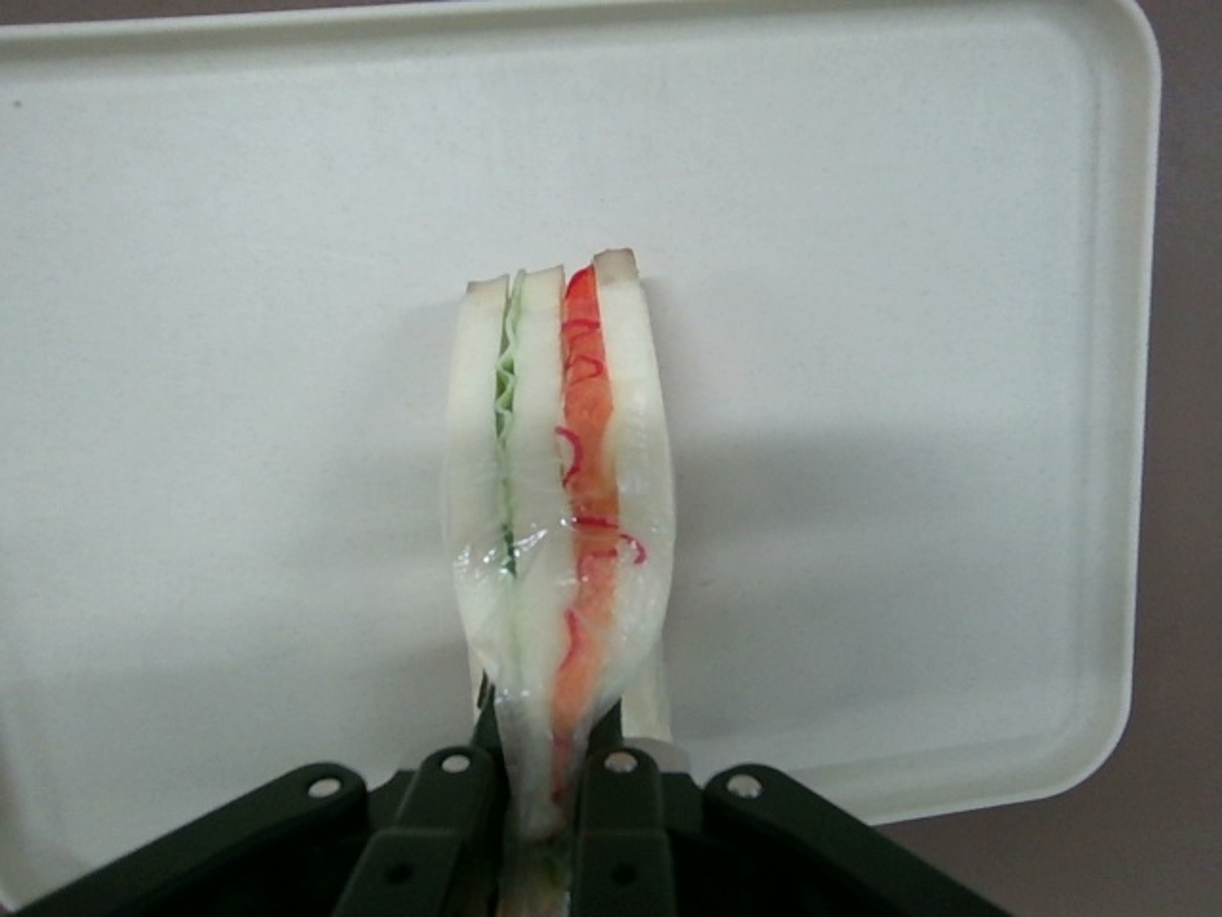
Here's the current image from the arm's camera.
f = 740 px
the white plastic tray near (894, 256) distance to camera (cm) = 23.1
